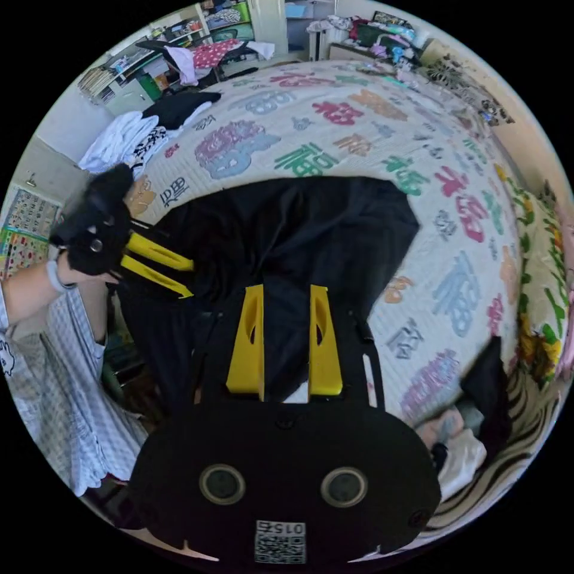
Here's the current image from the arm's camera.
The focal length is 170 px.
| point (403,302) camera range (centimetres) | 23.9 |
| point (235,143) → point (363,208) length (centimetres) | 30.3 |
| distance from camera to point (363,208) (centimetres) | 24.5 |
